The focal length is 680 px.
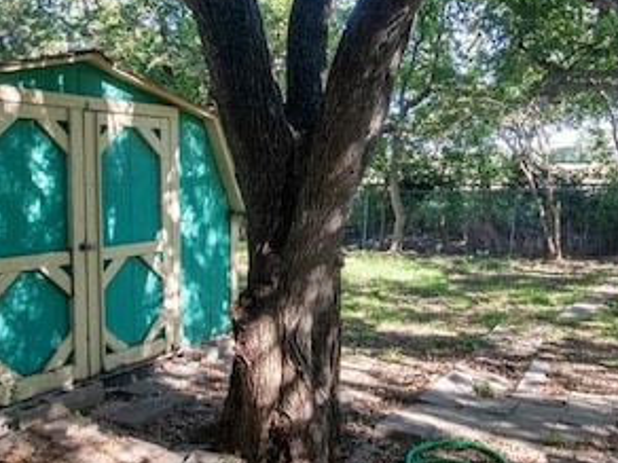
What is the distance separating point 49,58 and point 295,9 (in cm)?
181

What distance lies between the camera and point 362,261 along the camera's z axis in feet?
41.0

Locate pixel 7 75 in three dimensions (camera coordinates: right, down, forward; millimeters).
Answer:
(-1874, -992, 4386)

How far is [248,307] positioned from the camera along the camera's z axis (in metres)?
3.47

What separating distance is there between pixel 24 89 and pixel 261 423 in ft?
8.64

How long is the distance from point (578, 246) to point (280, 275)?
35.9 feet

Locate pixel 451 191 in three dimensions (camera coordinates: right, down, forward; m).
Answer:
(3.06, -0.86, 14.19)

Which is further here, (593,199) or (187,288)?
(593,199)

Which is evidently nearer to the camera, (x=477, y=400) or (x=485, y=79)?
(x=477, y=400)

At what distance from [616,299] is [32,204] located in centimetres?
674

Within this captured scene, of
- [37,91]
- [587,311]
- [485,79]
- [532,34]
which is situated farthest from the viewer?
[485,79]

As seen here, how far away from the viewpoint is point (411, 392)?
4.86 metres

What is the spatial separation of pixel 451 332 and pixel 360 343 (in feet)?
3.30

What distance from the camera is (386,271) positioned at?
36.6ft

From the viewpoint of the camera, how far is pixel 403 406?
456cm

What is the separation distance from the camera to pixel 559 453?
3785mm

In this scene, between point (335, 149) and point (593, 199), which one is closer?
point (335, 149)

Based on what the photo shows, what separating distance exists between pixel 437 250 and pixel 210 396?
32.9ft

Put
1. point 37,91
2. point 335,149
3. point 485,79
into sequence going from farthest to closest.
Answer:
1. point 485,79
2. point 37,91
3. point 335,149

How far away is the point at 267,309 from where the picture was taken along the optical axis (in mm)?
3433

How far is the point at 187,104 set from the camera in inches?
219

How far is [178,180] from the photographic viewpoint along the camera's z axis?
5.61m

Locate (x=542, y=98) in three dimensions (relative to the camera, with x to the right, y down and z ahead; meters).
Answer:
(4.31, -2.45, 12.01)
